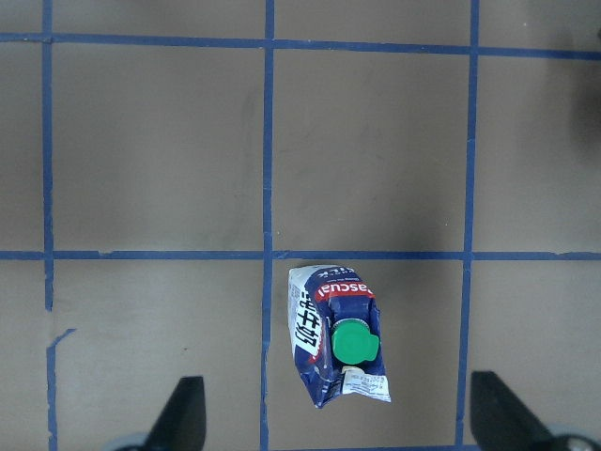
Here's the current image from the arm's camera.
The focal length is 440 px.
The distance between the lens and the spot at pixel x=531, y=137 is 20.2 inches.
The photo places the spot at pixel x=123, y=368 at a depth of 19.7 inches.
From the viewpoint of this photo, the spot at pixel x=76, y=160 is 19.0 inches away.
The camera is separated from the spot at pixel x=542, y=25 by 19.9 inches.
